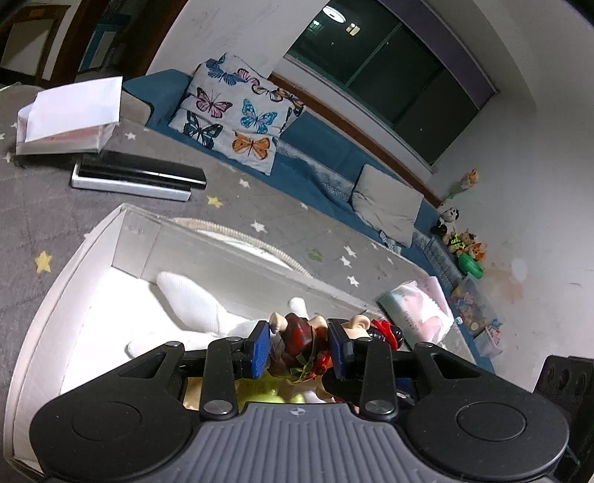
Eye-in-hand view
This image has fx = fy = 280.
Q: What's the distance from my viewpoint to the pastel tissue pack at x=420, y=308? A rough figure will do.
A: 419 millimeters
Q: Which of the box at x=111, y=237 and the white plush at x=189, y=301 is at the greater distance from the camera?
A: the white plush
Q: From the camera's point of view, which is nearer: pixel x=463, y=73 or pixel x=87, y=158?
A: pixel x=87, y=158
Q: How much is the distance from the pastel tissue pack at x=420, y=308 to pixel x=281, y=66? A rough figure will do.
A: 2195 millimeters
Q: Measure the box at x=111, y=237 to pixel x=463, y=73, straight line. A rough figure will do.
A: 3379 millimeters
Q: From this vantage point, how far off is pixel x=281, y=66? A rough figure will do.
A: 1827 millimeters
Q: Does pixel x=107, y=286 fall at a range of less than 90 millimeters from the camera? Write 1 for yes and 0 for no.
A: 0
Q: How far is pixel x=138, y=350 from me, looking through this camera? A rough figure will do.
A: 169 millimeters
